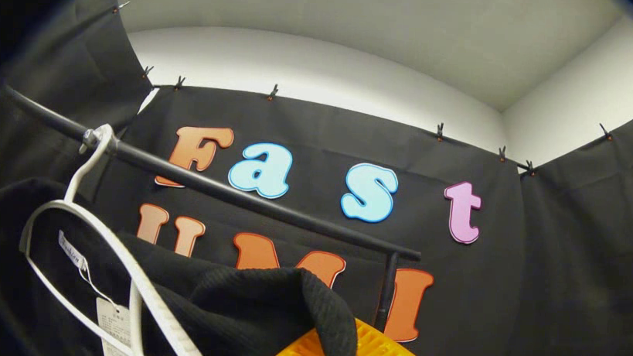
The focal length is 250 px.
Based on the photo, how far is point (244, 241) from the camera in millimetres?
802

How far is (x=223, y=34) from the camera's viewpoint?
1.65 metres

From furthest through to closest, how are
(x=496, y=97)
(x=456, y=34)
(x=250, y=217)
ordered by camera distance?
(x=496, y=97)
(x=456, y=34)
(x=250, y=217)

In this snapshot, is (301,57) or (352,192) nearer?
(352,192)

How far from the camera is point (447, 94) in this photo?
1.73m

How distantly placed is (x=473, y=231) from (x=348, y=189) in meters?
0.50

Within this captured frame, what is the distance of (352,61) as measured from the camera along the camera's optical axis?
1793 millimetres

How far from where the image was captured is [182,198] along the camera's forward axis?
34.91 inches

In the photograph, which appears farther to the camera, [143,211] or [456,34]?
[456,34]

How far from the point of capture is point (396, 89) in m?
1.68

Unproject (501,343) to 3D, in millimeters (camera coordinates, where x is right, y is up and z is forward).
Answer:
(710, -707, 530)

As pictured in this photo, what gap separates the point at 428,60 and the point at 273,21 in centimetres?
141.5

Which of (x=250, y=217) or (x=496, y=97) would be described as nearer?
(x=250, y=217)

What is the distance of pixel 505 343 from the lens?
0.53 meters

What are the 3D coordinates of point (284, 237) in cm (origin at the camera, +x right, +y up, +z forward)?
(-10.9, -22.3, 80.1)

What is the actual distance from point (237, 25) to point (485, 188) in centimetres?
243.9

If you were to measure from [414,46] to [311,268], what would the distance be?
6.699 ft

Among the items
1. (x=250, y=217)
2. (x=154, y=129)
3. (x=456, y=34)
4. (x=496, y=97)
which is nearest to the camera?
(x=250, y=217)

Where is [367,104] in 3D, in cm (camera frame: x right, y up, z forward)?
(33.5, 56.8, 158.2)

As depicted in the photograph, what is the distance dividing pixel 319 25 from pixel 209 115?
1458 millimetres

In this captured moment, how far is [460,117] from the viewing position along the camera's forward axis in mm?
1622

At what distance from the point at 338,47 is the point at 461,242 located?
195.0 centimetres

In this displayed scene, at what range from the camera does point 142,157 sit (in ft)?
0.68
